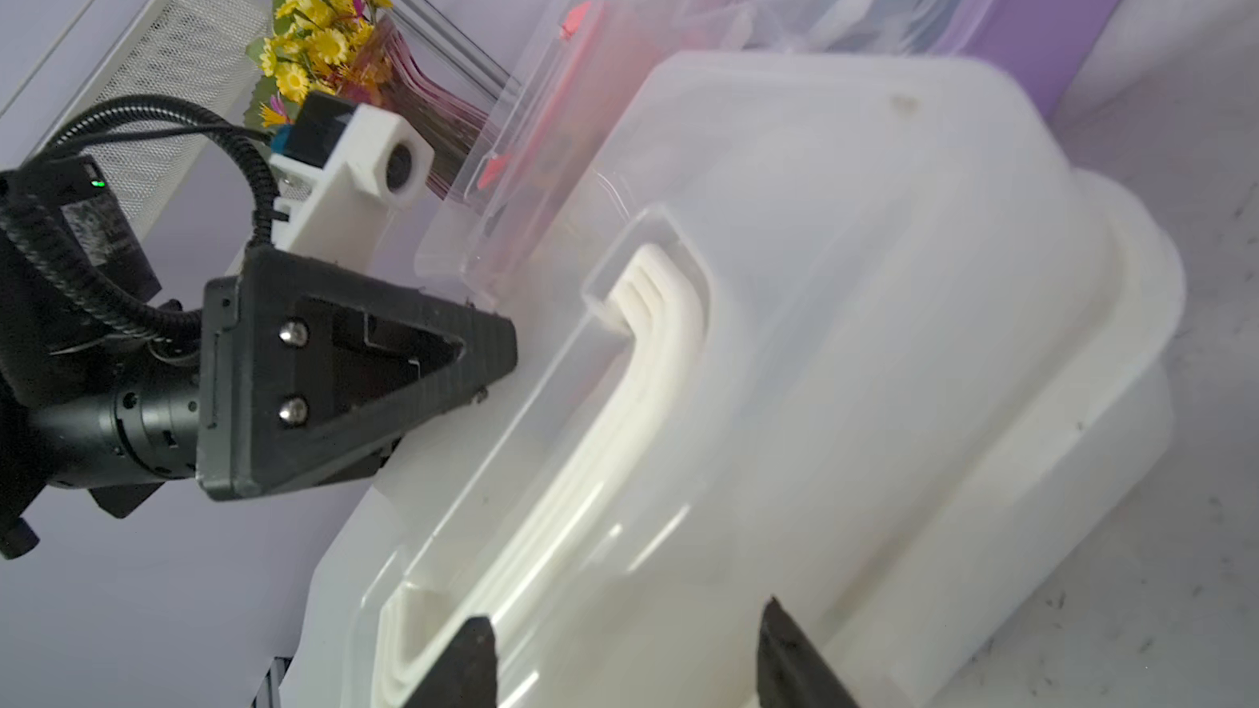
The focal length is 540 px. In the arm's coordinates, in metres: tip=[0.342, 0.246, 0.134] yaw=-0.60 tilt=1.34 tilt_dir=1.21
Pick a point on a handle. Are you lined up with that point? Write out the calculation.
Handle: pixel (601, 456)
Going straight down, the gripper lands at: (749, 688)
Error right in the picture ≈ 0.007 m (as if seen from straight overhead; perspective puts the point's pixel left of the landing spot)
Error up in the picture ≈ 0.028 m
Picture right, in the arm's axes = (cos(yaw), sin(yaw)) = (cos(-0.60), sin(-0.60)) = (0.825, -0.565)
Picture up, in the arm's axes = (-sin(yaw), cos(yaw)) = (0.565, 0.825)
Move = error right · picture right + error up · picture up = 0.007 · (0.825, -0.565) + 0.028 · (0.565, 0.825) = (0.022, 0.019) m
Goal = tip + move = (0.342, 0.246) + (0.022, 0.019) = (0.364, 0.265) m
Length of the move = √(0.022² + 0.019²) = 0.029 m
Lined up (within 0.02 m)? 0.029 ≥ 0.02, so no
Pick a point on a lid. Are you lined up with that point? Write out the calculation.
Lid: pixel (817, 283)
Going straight down, the gripper lands at: (749, 688)
Error right in the picture ≈ 0.054 m
Error up in the picture ≈ 0.043 m
Picture right, in the arm's axes = (cos(yaw), sin(yaw)) = (cos(-0.60), sin(-0.60)) = (0.825, -0.565)
Picture up, in the arm's axes = (-sin(yaw), cos(yaw)) = (0.565, 0.825)
Move = error right · picture right + error up · picture up = 0.054 · (0.825, -0.565) + 0.043 · (0.565, 0.825) = (0.069, 0.005) m
Goal = tip + move = (0.342, 0.246) + (0.069, 0.005) = (0.411, 0.251) m
Length of the move = √(0.069² + 0.005²) = 0.069 m
Lined up (within 0.02 m)? 0.069 ≥ 0.02, so no
